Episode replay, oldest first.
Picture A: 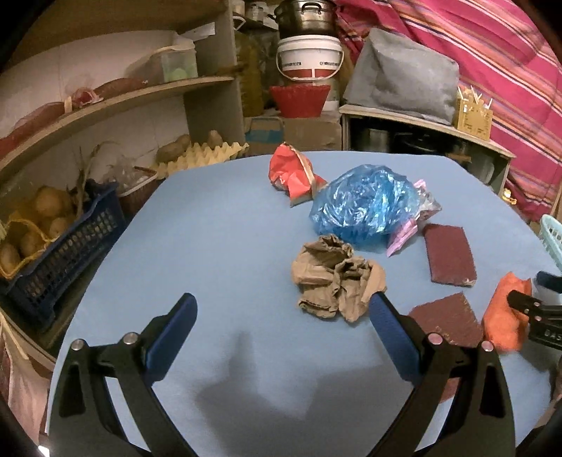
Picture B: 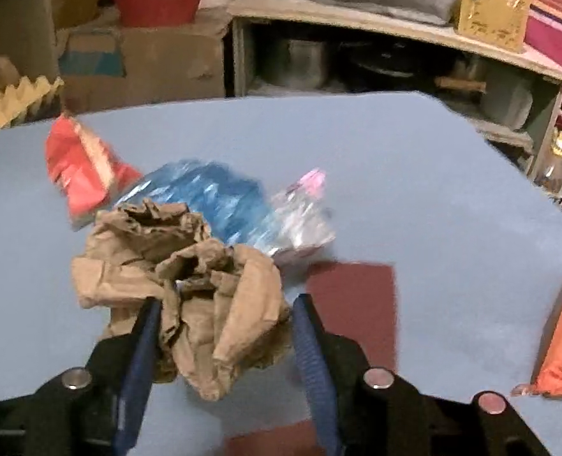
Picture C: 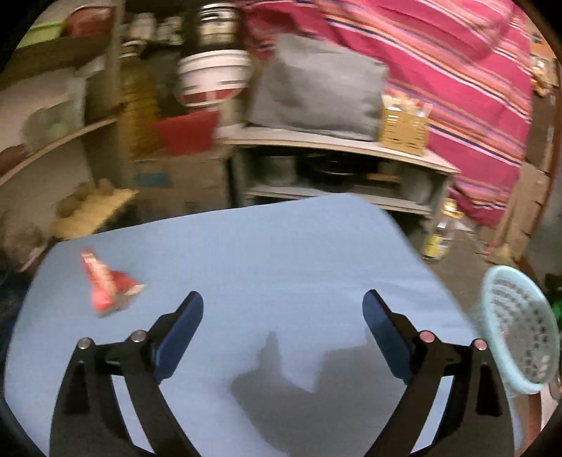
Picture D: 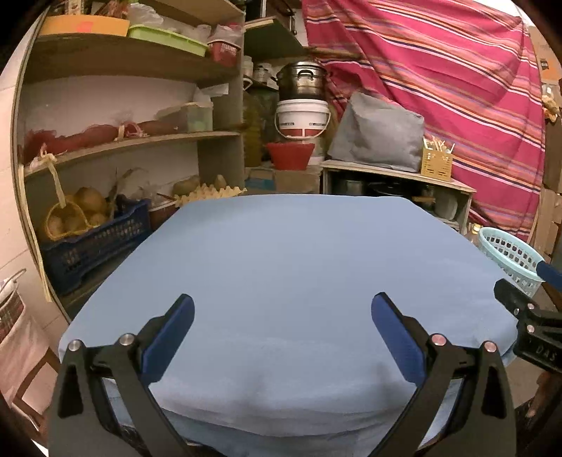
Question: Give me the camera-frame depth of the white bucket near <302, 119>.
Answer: 1.035 metres

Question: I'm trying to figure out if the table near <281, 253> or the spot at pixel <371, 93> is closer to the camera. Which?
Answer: the table near <281, 253>

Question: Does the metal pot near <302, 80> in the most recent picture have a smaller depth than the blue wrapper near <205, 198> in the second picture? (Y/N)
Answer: N

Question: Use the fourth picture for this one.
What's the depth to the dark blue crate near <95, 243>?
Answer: 0.378 metres

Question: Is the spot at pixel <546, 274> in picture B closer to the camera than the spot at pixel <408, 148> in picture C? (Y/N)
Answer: Y

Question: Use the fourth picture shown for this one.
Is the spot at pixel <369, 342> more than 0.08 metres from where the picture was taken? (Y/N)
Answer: Y

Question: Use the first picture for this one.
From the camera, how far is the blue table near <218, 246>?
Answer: 0.240 metres

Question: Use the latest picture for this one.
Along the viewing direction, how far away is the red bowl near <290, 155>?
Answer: 0.927 metres

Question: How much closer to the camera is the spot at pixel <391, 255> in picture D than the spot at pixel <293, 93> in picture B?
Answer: 0.520 metres

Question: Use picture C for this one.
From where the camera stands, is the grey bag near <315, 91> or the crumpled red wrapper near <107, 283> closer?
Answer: the crumpled red wrapper

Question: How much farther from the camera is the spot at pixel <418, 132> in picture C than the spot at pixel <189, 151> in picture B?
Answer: 0.163 metres

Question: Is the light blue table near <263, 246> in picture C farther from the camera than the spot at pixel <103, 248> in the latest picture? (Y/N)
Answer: N

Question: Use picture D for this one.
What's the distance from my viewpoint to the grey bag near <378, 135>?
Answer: 0.880 metres

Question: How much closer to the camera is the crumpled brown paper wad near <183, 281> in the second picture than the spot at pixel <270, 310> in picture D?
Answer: 0.119 metres

